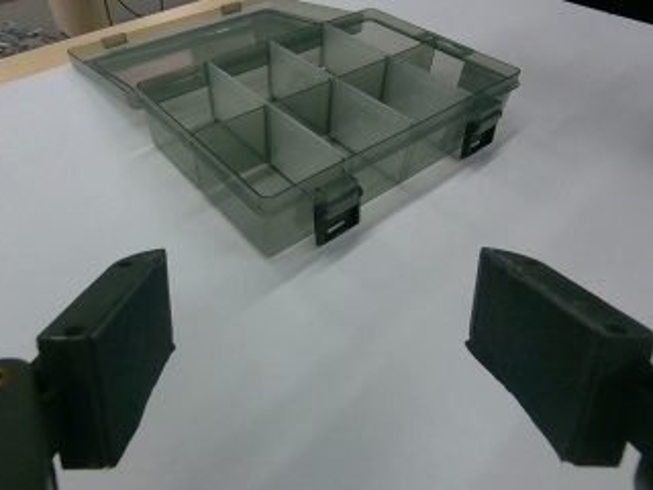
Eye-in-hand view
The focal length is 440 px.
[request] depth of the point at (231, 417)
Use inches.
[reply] 6.5 inches
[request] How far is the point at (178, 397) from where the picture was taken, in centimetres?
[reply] 16.8 centimetres
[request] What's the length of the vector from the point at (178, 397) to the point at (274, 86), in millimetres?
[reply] 223 millimetres
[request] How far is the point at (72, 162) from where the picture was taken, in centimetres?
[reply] 26.0 centimetres
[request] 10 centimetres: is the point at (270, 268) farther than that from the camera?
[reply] Yes
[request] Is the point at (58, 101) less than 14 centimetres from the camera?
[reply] No
